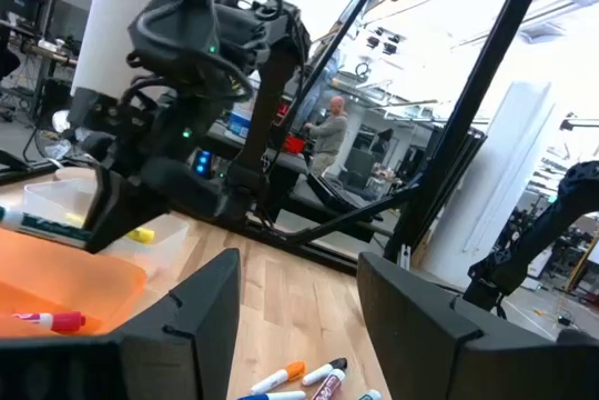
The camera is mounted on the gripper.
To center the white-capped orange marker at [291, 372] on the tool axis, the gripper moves 10 millimeters right and 233 millimeters down.
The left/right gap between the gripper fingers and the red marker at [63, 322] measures 198 millimeters left.
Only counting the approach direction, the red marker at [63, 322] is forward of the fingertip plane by 170 millimeters.
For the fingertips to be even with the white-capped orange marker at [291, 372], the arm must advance 190 millimeters.
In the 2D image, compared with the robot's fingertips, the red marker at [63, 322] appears lower.
